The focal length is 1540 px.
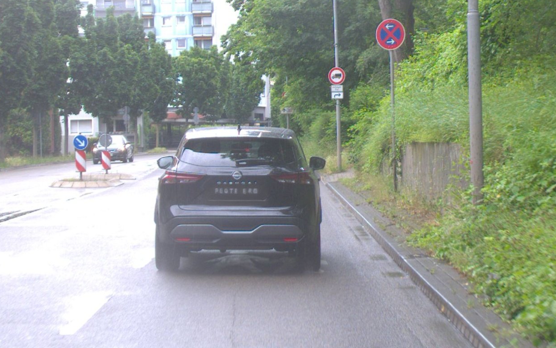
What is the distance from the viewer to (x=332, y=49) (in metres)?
63.9

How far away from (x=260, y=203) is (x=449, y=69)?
1557 cm

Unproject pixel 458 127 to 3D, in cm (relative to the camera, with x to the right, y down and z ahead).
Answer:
(245, -63, 2085)

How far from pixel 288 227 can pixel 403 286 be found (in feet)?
4.29

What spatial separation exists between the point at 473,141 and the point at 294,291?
14.2 ft

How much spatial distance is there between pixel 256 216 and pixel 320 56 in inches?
1897

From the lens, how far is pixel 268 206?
15886mm

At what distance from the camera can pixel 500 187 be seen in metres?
16.6

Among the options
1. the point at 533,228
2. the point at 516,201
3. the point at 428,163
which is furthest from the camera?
the point at 428,163

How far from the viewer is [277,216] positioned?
1587cm

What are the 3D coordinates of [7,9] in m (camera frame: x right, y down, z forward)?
(-13.84, -8.37, 78.69)

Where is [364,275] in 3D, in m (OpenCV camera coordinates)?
(0.93, 1.08, 16.55)

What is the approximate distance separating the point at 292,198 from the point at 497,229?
273 centimetres

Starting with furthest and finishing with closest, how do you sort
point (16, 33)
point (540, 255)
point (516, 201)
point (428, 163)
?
1. point (16, 33)
2. point (428, 163)
3. point (516, 201)
4. point (540, 255)

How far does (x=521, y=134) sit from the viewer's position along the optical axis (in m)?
16.4

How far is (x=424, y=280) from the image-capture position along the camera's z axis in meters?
16.0

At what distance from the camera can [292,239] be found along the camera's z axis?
15843 mm

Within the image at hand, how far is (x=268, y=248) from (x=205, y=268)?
0.68 m

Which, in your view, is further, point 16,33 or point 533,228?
point 16,33

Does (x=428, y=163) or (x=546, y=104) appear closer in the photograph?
(x=546, y=104)

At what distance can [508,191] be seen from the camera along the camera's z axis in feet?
45.1

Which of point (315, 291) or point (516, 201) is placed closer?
point (516, 201)

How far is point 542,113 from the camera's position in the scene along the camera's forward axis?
16.3m
